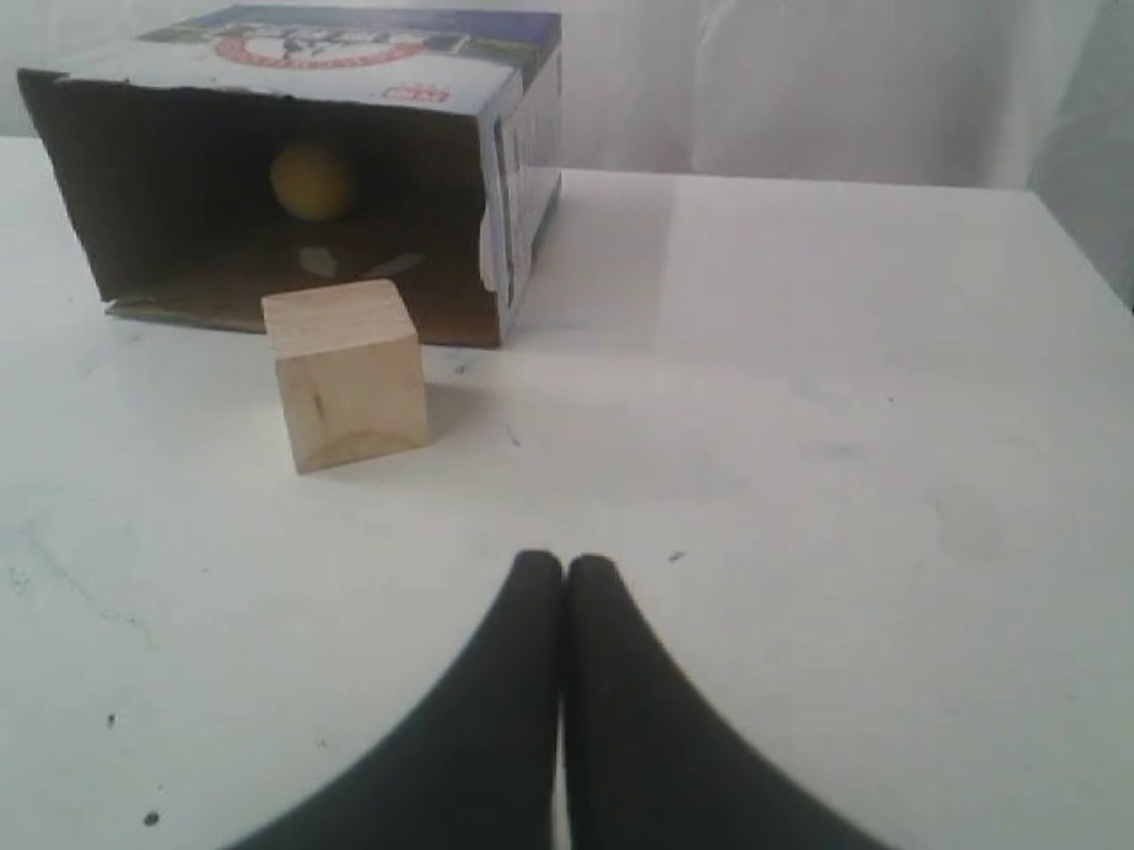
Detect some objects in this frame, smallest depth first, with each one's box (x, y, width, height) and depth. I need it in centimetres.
- wooden block: [262, 280, 167, 193]; 37.2 cm
- open cardboard box: [19, 5, 541, 340]; 52.5 cm
- yellow ball: [271, 142, 85, 79]; 59.8 cm

